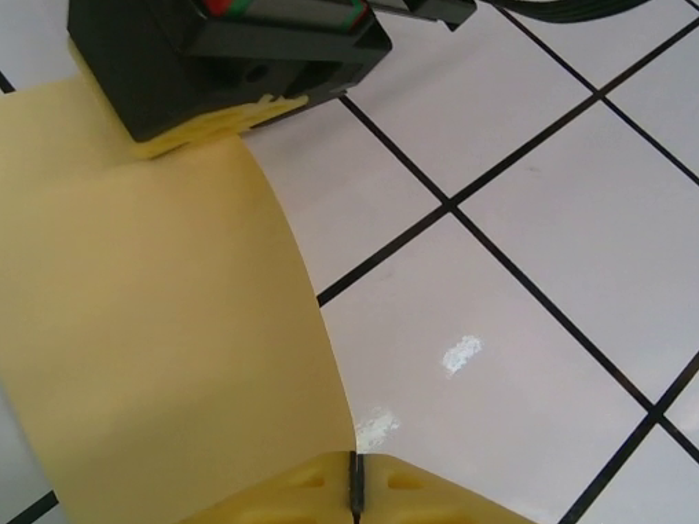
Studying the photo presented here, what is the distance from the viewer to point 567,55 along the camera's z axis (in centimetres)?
25.3

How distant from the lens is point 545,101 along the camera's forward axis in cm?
23.7

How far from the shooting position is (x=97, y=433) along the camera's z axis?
5.84 inches

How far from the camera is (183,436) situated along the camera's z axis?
151 millimetres

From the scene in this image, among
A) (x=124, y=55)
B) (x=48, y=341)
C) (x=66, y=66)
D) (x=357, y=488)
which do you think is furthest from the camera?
(x=66, y=66)

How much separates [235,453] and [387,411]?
46 mm

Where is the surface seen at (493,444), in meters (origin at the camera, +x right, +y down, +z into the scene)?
(0.044, 0.057, 0.165)

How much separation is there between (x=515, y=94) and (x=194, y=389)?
0.583ft

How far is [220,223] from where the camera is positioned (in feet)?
0.601

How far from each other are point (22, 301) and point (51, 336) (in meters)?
0.015

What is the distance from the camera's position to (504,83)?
0.238 m

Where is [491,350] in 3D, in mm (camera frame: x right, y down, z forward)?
(47, 29, 180)

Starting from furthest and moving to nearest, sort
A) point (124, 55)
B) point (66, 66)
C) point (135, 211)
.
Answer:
point (66, 66) → point (135, 211) → point (124, 55)

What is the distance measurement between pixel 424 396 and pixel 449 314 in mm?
30

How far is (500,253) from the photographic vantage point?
19.8 centimetres

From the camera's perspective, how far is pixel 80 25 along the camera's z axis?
0.142m

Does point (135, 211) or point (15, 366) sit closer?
point (15, 366)

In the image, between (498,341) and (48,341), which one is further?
(498,341)

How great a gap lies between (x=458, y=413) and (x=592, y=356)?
0.054 m

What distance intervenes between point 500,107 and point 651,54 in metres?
0.095

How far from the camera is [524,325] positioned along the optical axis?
7.32 inches

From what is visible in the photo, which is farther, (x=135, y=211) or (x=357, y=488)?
(x=135, y=211)

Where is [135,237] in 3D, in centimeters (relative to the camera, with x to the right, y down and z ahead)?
(-6.9, -0.8, 17.6)
